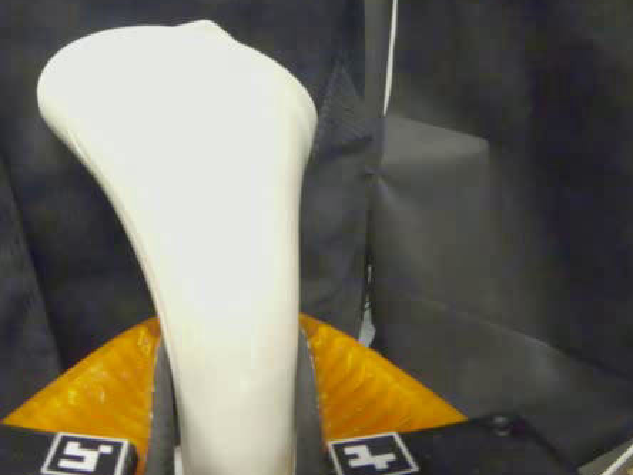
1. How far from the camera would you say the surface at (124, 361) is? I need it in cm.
about 11.4 cm
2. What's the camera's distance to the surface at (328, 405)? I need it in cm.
about 10.4 cm
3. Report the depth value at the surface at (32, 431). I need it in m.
about 0.070 m
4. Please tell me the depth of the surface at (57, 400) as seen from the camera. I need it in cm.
about 9.1 cm
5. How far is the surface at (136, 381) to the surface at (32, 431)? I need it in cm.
about 3.7 cm
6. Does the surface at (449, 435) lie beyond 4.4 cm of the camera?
yes
